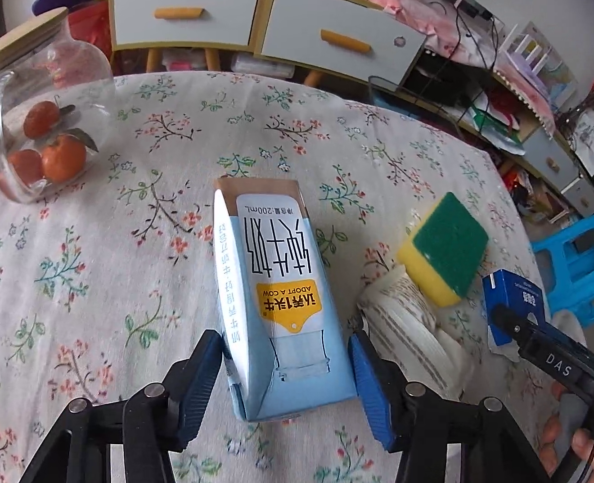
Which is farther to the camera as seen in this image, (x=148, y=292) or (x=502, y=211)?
(x=502, y=211)

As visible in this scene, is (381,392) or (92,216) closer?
(381,392)

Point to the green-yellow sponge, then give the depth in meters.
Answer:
(444, 250), 0.184 meters

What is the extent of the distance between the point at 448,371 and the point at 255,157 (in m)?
0.201

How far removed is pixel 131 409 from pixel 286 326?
0.062 meters

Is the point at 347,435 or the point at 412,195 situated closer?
the point at 347,435

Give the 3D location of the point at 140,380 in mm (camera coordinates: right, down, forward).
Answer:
(-83, 72, 115)

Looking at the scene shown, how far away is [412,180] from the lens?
0.257 meters

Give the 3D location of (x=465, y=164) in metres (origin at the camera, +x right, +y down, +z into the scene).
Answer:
(0.228, -0.108, 0.314)

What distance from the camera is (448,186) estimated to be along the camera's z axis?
0.901ft

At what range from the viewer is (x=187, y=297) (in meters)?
0.145

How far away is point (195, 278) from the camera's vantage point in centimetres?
15.2

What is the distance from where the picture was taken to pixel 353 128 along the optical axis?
0.268 metres

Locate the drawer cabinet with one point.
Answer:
(259, 20)

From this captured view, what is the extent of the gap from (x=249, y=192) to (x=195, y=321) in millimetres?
75

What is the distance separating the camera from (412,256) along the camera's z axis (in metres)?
0.187

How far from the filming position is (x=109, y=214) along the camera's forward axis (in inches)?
6.08

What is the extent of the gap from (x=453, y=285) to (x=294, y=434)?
144 millimetres

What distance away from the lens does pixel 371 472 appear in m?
0.122

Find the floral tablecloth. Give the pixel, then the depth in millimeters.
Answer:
(70, 277), 128 millimeters

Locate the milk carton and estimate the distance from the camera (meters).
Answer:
[277,295], 0.106 meters
